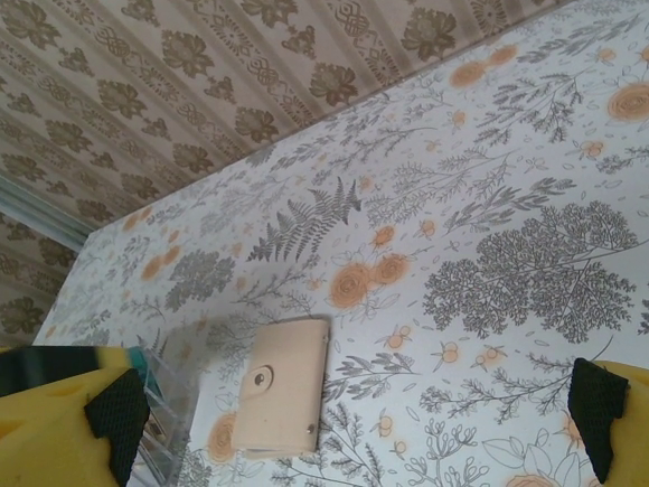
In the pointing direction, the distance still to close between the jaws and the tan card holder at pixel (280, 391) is 19.7 cm.
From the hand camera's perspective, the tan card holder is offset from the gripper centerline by 21.0 cm down.
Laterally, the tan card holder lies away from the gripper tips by 5.9 cm to the left.
